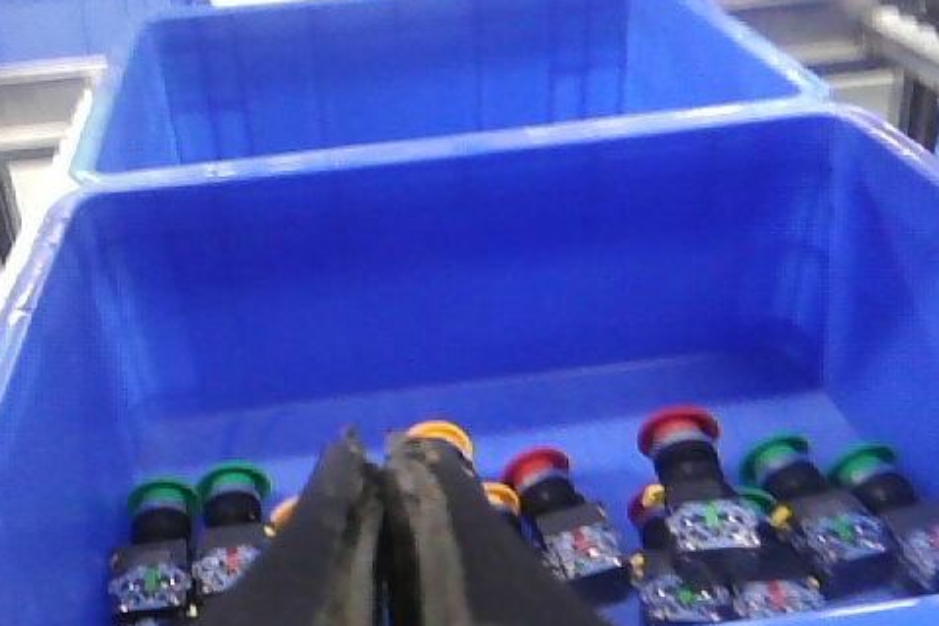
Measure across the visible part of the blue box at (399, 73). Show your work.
Actual size ≈ 43.0 cm
Edges: (96, 104), (757, 37)
Size in pixels = √((757 - 96)² + (104 - 37)²) = 664 px
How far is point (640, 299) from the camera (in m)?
0.573
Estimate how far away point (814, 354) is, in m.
0.572
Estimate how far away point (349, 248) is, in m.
0.533
